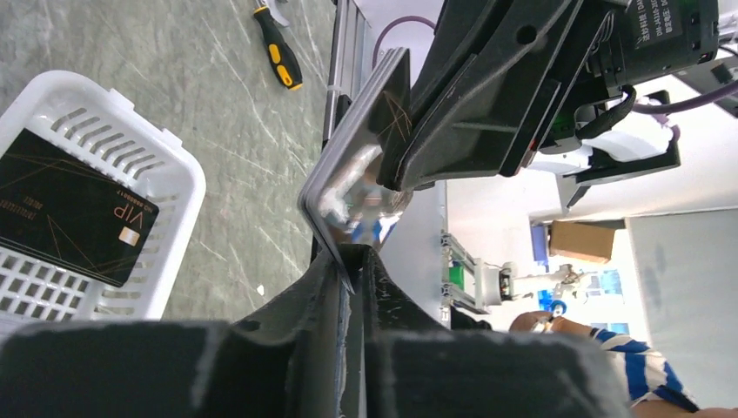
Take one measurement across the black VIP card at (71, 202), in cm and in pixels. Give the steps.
Real size ≈ 5.5 cm
Endpoints: (43, 259), (89, 167)
Size in the image = √((89 − 43)² + (259 − 167)²) = 103 px
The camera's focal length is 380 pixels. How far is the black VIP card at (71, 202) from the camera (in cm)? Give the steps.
Distance from the camera = focal length × real size ÷ size in the image = 380 × 5.5 ÷ 103 = 20.3 cm
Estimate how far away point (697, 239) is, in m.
2.217
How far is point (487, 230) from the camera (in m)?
2.547
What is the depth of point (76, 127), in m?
0.213
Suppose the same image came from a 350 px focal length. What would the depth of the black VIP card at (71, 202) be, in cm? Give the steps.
Distance from the camera = focal length × real size ÷ size in the image = 350 × 5.5 ÷ 103 = 18.7 cm
